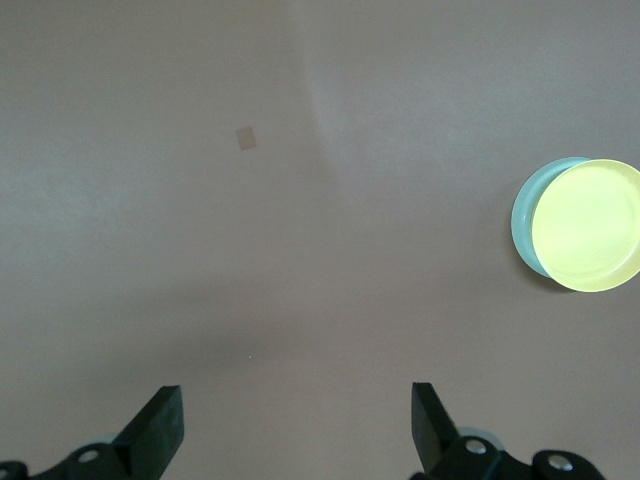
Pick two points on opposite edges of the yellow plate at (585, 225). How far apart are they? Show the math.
Physical span ≈ 18.2 cm
Edge pixels: (586, 162), (586, 291)
Span in the image = 291 - 162 = 129 px
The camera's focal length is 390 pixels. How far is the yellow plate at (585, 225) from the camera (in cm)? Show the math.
Depth = focal length × physical span / span in the image = 390 × 18.2 / 129 = 55.0 cm
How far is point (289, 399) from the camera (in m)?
0.59
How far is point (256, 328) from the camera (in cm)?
57.4
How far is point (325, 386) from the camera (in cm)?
58.9
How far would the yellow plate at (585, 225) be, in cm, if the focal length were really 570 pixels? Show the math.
Depth = focal length × physical span / span in the image = 570 × 18.2 / 129 = 80.4 cm
